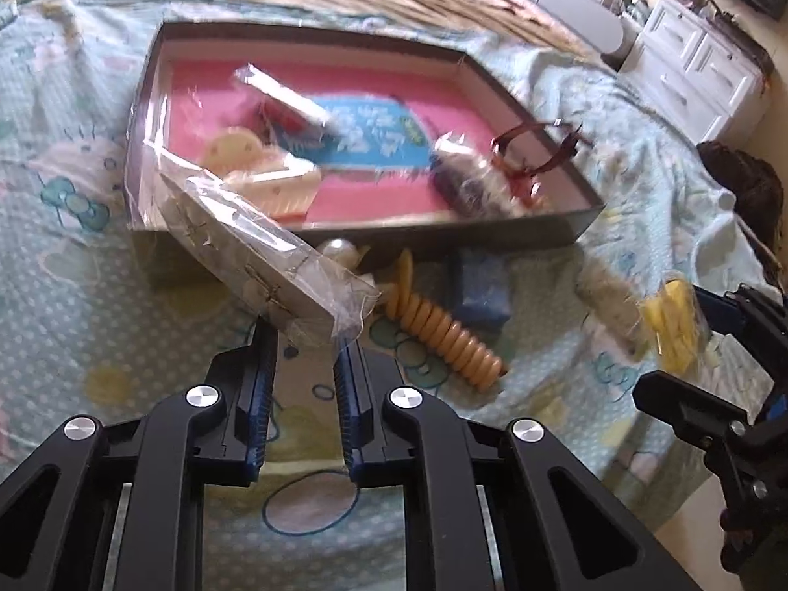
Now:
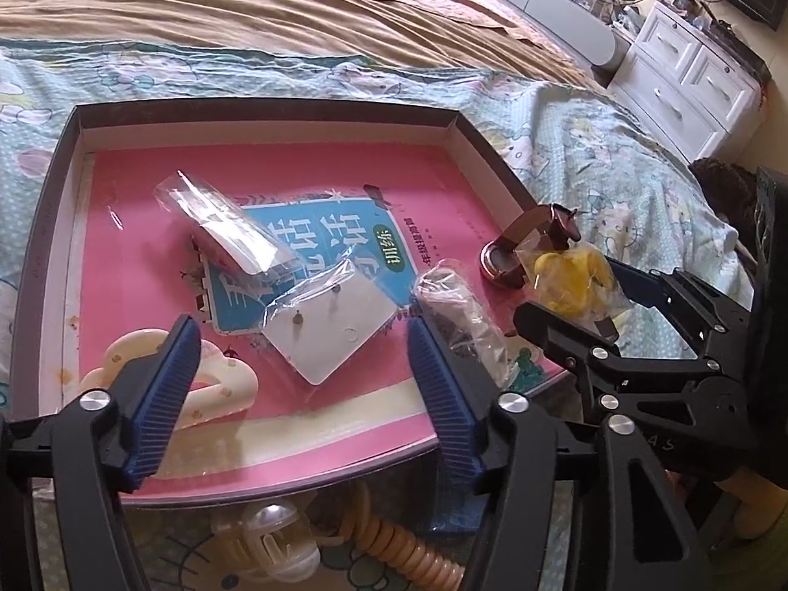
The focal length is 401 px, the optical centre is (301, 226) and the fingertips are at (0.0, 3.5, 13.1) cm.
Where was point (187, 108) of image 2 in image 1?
[251, 30]
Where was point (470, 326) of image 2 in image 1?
[478, 171]
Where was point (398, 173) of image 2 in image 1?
[416, 92]
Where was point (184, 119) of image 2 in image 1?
[248, 39]
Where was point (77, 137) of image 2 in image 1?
[161, 45]
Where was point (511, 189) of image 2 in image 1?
[512, 108]
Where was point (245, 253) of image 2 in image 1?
[305, 111]
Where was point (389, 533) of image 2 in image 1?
[428, 309]
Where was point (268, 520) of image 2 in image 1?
[334, 251]
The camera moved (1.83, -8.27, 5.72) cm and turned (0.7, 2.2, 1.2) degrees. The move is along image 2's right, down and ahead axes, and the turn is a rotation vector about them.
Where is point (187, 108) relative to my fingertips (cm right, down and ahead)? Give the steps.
Same point in image 1: (251, 30)
Lens distortion: too large to triangulate
Estimated depth ≈ 25.0 cm
Right of the camera ≈ -7.5 cm
Down from the camera ≈ -7.8 cm
From the fingertips = (right, down, depth) − fingertips = (-7.5, -7.8, 25.0) − (0.0, 3.5, 13.1) = (-7.5, -11.3, 11.9) cm
Would closing now pinch that exact spot? no
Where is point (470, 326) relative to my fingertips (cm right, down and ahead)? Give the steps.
Same point in image 1: (478, 171)
Lens distortion: too large to triangulate
Estimated depth ≈ 17.5 cm
Right of the camera ≈ 8.1 cm
Down from the camera ≈ 4.8 cm
From the fingertips = (right, down, depth) − fingertips = (8.1, 4.8, 17.5) − (0.0, 3.5, 13.1) = (8.1, 1.3, 4.4) cm
Would closing now pinch that exact spot? no
